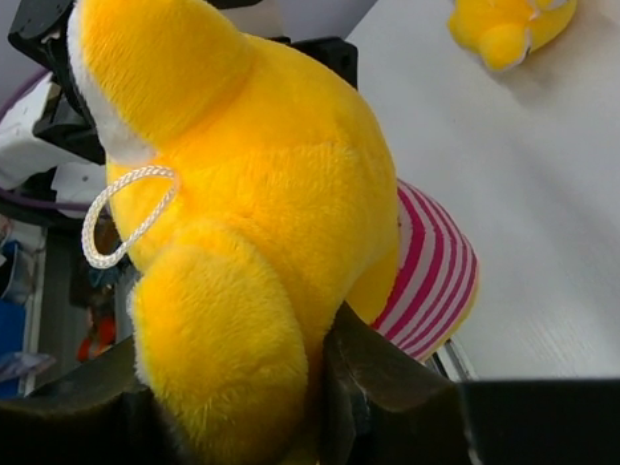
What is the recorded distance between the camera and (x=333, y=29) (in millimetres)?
754

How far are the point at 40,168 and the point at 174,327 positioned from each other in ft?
1.607

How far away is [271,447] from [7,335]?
269.8 centimetres

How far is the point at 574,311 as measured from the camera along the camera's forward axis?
39.9cm

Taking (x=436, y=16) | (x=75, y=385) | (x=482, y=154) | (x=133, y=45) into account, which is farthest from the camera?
(x=436, y=16)

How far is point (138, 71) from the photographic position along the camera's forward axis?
9.4 cm

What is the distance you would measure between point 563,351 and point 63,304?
2.646 metres

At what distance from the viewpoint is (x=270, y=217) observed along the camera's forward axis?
0.312 feet

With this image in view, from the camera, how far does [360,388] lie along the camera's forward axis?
0.071 meters

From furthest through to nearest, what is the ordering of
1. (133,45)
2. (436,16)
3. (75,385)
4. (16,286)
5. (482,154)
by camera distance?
(16,286)
(436,16)
(482,154)
(133,45)
(75,385)

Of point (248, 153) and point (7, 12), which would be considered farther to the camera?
point (7, 12)

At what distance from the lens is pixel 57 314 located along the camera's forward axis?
2.558 metres

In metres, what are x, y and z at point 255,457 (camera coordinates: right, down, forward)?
(-0.009, 0.035, 0.083)

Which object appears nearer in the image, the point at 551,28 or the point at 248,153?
the point at 248,153

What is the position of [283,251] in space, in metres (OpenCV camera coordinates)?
(-0.005, 0.003, 0.093)

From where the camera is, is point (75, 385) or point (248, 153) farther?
point (248, 153)

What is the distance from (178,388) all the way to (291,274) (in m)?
0.027

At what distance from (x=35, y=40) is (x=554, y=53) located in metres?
0.424

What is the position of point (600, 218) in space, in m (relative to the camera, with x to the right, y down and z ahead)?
(0.219, -0.011, 0.404)

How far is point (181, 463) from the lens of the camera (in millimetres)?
78

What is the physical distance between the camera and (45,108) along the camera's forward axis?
0.390 metres

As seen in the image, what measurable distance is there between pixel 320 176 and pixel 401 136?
0.504m

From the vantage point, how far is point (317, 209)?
0.324ft
